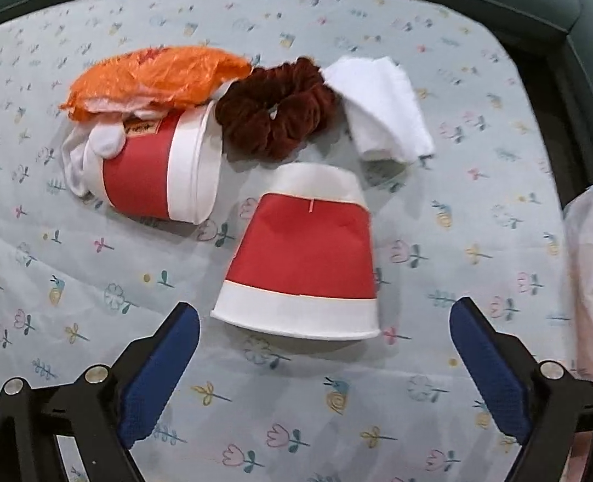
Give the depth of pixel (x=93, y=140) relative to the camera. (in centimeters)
17.5 centimeters.

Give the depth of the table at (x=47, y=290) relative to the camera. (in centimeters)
18.9 centimeters.

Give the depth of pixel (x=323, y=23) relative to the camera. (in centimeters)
26.8 centimeters.

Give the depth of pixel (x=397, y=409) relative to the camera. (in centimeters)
17.4 centimeters.

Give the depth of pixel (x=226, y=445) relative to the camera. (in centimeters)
16.6 centimeters.

